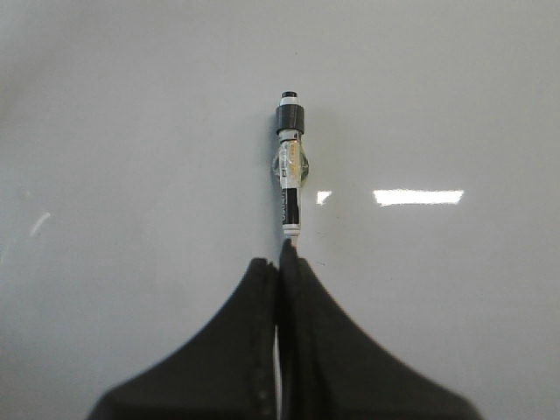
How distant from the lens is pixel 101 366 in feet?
1.166

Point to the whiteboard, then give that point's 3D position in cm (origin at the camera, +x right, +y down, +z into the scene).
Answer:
(132, 132), at (-12.9, -5.0, 37.3)

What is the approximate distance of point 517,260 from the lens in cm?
35.4

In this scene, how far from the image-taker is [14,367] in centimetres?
35.7

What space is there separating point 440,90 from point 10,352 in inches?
16.63

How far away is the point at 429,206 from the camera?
0.360m

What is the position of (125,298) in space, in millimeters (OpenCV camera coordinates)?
(-129, 90, 360)

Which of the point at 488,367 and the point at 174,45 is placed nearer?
the point at 488,367

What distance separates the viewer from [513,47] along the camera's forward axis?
0.371 metres

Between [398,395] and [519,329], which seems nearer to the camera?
[398,395]

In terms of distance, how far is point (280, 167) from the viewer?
351 mm

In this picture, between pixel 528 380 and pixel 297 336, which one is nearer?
pixel 297 336

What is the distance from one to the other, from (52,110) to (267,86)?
0.617 ft

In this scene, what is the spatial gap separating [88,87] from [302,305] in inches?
13.85

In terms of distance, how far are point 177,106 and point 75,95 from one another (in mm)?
89

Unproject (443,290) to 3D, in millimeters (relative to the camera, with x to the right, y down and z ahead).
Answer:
(133, 82, 353)

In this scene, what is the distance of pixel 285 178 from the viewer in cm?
34.4

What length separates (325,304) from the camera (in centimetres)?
9.6
